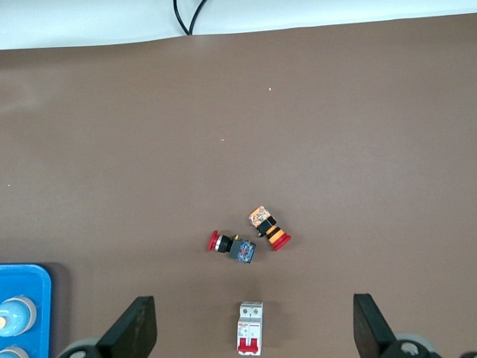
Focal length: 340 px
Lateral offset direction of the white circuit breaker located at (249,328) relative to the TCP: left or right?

left

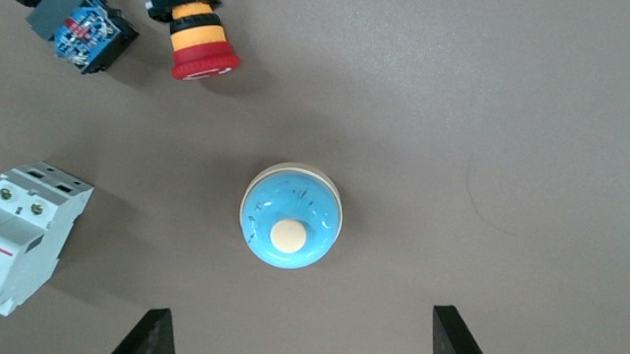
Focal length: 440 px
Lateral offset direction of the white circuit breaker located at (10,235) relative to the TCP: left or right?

left

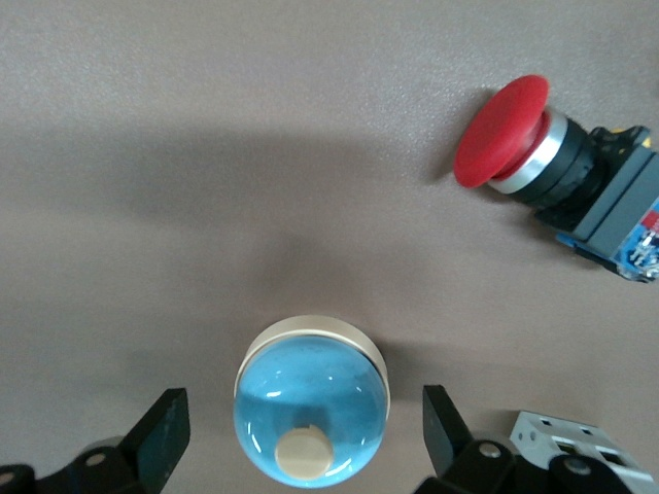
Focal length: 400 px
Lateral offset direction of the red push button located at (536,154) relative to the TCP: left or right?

right

